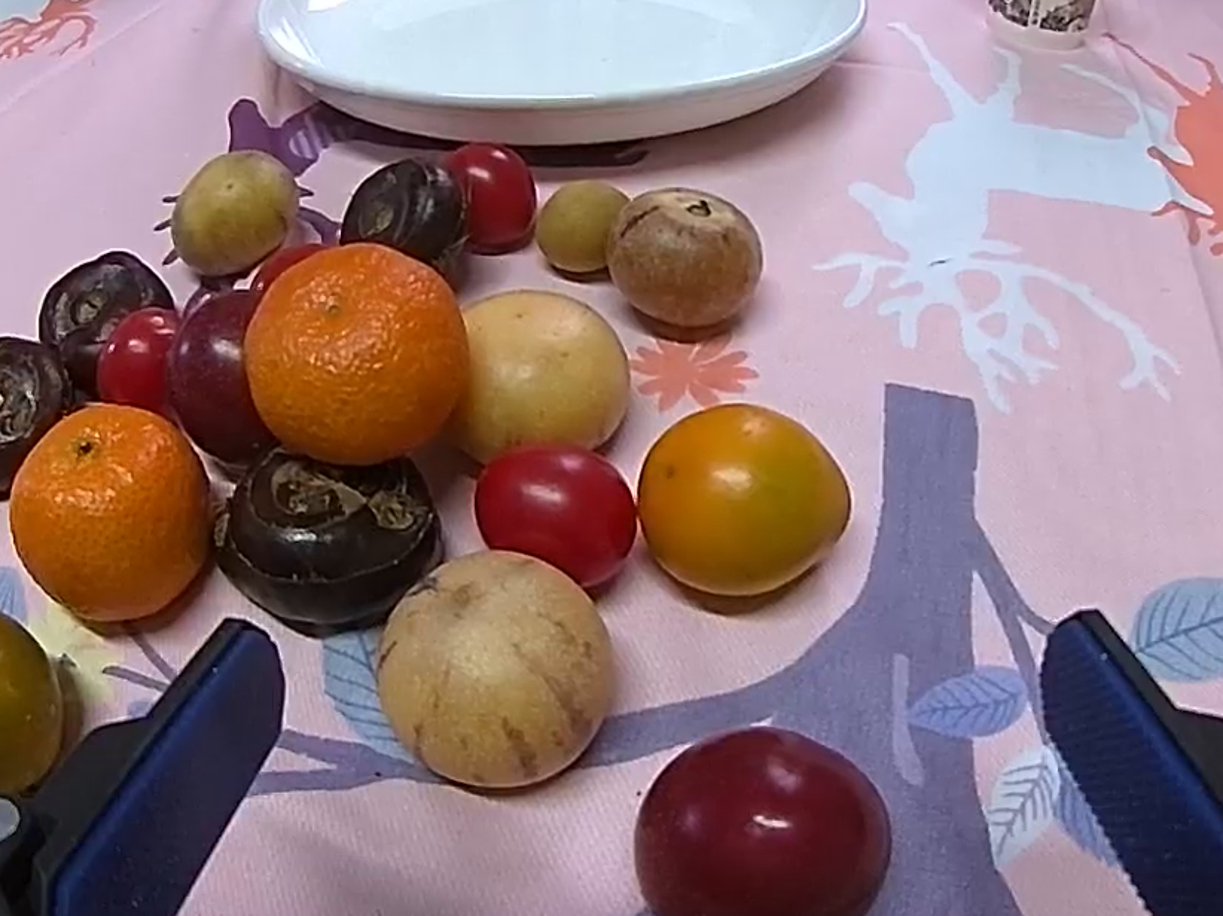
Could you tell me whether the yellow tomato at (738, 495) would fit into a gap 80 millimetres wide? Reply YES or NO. YES
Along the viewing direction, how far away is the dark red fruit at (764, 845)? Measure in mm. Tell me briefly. 116 millimetres from the camera.
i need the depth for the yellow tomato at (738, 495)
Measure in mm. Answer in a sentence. The yellow tomato at (738, 495) sits about 169 millimetres away.
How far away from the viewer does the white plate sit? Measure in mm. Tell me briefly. Close to 390 millimetres.
